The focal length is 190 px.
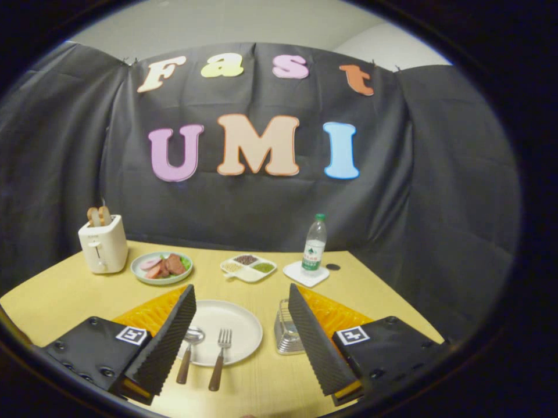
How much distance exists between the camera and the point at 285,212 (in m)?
0.834

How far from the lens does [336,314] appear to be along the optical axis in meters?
0.090

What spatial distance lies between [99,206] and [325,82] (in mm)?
1434

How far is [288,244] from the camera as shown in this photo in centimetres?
86.9

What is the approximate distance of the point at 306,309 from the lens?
0.312 feet

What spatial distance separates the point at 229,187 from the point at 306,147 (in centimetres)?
38.6

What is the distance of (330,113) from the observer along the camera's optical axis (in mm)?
753

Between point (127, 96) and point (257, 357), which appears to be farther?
point (127, 96)

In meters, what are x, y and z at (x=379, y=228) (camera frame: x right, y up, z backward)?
(0.537, -0.109, -0.903)

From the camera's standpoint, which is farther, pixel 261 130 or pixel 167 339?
pixel 261 130

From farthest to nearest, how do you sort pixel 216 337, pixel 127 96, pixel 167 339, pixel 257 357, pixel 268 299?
pixel 127 96 → pixel 268 299 → pixel 216 337 → pixel 257 357 → pixel 167 339

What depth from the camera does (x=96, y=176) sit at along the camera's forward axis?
66.9cm

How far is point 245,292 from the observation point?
0.486 meters

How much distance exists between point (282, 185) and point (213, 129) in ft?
1.361

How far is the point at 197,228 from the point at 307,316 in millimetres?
823

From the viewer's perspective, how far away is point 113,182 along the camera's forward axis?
70.6 centimetres

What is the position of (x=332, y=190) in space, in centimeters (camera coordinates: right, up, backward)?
(24.4, 9.5, -83.3)

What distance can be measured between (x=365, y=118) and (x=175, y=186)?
0.985 m

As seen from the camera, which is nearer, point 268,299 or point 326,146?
point 268,299

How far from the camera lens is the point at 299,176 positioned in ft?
2.642

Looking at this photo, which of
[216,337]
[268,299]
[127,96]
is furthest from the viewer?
[127,96]

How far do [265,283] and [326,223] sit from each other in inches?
17.58

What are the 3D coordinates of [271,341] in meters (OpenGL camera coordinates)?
(0.000, -0.306, -0.298)
